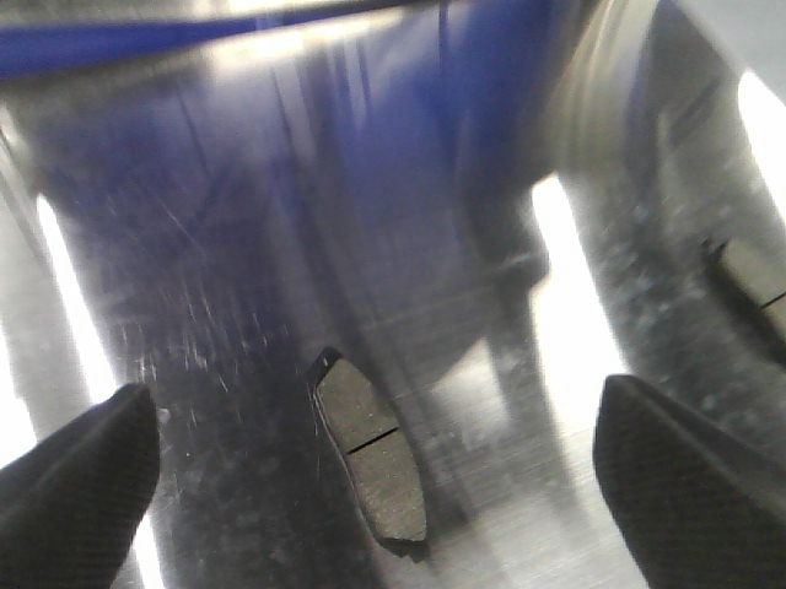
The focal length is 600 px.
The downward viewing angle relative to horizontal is 63 deg.
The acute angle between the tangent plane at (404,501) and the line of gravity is 88 deg.
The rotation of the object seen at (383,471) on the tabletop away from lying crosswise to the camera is 64 deg.
